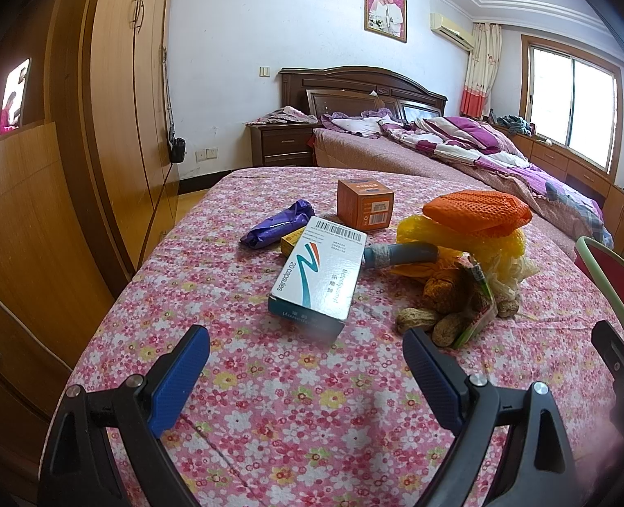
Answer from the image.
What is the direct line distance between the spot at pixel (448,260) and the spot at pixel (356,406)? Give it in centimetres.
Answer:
14.0cm
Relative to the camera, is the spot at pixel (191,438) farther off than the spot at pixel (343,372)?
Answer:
nope
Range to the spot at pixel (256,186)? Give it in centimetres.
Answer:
38.1cm
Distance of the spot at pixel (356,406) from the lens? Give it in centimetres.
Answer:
11.4cm
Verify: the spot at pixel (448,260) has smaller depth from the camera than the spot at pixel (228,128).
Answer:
yep
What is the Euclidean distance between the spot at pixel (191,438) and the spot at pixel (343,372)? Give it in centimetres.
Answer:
9.3cm
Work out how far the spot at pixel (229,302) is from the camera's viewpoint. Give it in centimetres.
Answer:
17.7cm
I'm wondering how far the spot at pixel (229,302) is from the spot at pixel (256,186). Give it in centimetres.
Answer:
25.0cm
